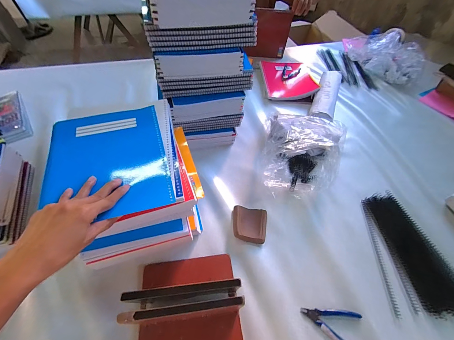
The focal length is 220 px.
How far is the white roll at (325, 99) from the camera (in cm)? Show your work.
Edge pixels: (332, 71), (321, 118)
True size ~ 19.2 cm
Apparent size = sqrt((332 - 321)**2 + (118 - 71)**2) = 48 px
Distance = focal length * true size / apparent size = 220 * 19.2 / 48 = 88.0 cm
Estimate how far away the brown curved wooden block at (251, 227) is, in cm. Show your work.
Edge pixels: (248, 208), (249, 242)
True size ~ 8.7 cm
Apparent size = sqrt((249 - 248)**2 + (242 - 208)**2) = 34 px
Distance = focal length * true size / apparent size = 220 * 8.7 / 34 = 56.3 cm
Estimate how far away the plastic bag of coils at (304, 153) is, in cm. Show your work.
Edge pixels: (262, 152), (341, 152)
True size ~ 24.0 cm
Apparent size = 341 - 262 = 79 px
Distance = focal length * true size / apparent size = 220 * 24.0 / 79 = 66.8 cm
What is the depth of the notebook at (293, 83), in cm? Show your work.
Edge pixels: (264, 82), (318, 82)
True size ~ 23.6 cm
Apparent size = 318 - 264 = 54 px
Distance = focal length * true size / apparent size = 220 * 23.6 / 54 = 96.1 cm
